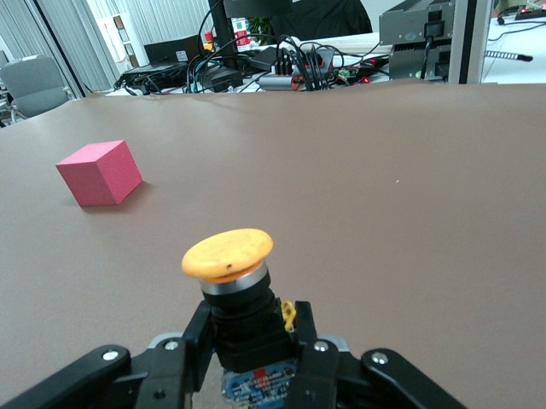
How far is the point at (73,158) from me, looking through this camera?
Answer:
389 millimetres, roughly.
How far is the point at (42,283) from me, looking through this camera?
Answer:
296 millimetres, roughly.
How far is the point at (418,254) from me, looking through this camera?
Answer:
238 millimetres, roughly.
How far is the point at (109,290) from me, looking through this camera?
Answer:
270 millimetres, roughly.
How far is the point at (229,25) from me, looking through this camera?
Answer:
1003 millimetres, roughly.
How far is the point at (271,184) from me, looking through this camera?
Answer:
366 millimetres, roughly.
